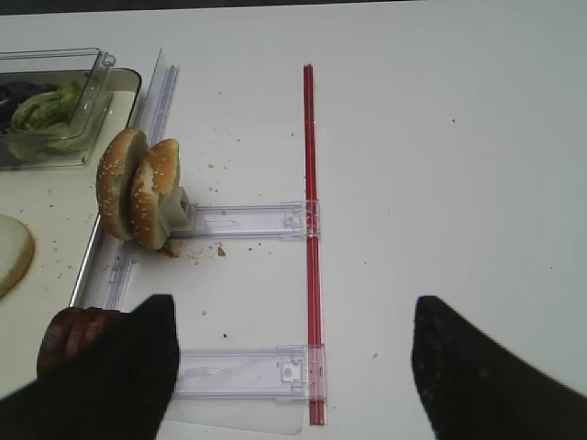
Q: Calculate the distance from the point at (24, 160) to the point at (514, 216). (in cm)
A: approx 47.6 cm
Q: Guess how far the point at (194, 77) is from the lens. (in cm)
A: Its depth is about 54.0 cm.
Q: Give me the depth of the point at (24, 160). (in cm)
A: That's 45.7 cm.
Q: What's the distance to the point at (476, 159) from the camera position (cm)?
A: Looks like 44.7 cm.
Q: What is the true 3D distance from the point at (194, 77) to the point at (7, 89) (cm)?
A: Looks like 20.3 cm.
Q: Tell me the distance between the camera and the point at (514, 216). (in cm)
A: Roughly 40.4 cm.
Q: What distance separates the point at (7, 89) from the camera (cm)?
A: It's 49.8 cm away.
